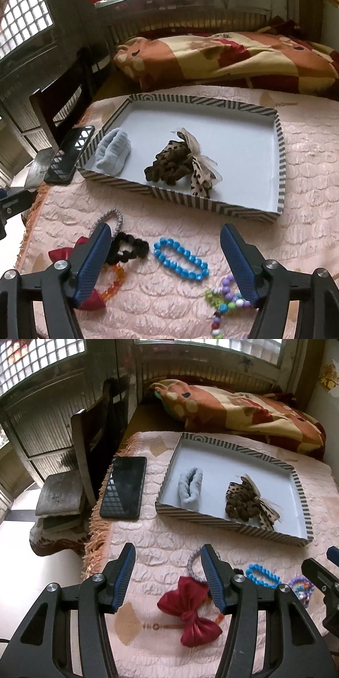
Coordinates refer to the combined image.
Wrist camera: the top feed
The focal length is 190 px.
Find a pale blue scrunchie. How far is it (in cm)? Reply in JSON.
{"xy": [113, 152], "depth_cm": 30.1}
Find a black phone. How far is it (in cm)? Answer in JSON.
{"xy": [70, 154], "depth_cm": 36.5}
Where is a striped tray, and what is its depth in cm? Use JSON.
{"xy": [185, 199], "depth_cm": 24.4}
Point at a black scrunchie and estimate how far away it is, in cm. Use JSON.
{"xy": [130, 248], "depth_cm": 23.9}
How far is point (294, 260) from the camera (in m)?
0.186
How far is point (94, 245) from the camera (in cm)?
9.0
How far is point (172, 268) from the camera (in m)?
0.215
